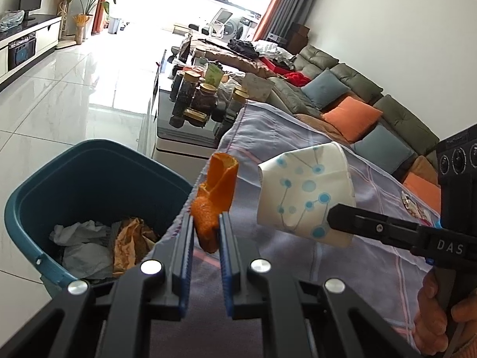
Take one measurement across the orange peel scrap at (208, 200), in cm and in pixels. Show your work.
True size ≈ 2.1 cm
Endpoints: (196, 196), (230, 207)
Size in pixels = √((230 − 196)² + (207 − 196)²) = 36 px
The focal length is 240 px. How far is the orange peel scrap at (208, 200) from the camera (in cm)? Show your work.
Distance from the camera = focal length × true size / size in pixels = 240 × 2.1 / 36 = 14.0 cm
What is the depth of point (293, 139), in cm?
37.2
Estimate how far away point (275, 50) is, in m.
2.58
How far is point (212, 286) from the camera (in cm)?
14.2
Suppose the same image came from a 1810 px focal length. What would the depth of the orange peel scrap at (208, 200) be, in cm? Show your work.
Distance from the camera = focal length × true size / size in pixels = 1810 × 2.1 / 36 = 105.6 cm
